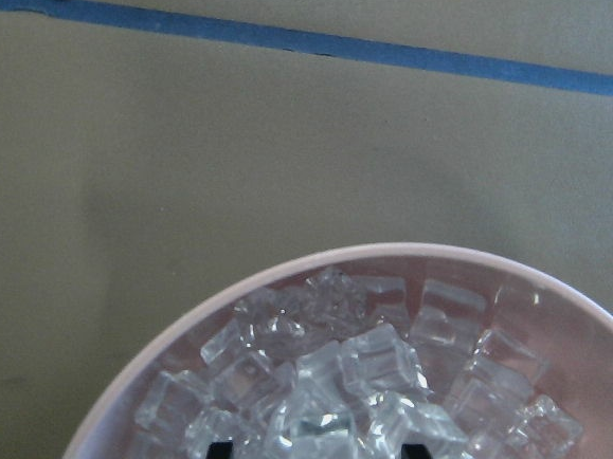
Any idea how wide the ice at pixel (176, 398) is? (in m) 0.019 m.
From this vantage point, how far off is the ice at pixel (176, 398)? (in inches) 7.0 in.
